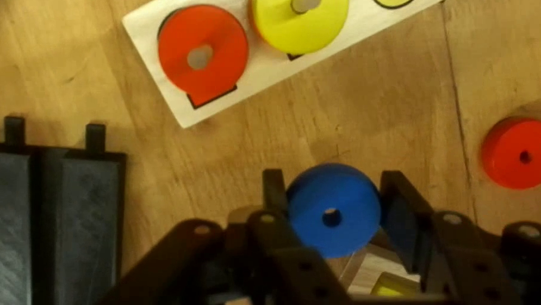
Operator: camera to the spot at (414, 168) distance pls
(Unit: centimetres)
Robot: 22.3
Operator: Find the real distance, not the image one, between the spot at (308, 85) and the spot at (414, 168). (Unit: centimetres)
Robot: 6.9
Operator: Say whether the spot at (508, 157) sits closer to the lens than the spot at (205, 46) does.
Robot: No
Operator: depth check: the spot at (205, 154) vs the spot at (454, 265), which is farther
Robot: spot at (205, 154)
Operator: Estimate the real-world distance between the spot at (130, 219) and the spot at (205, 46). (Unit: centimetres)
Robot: 9.4
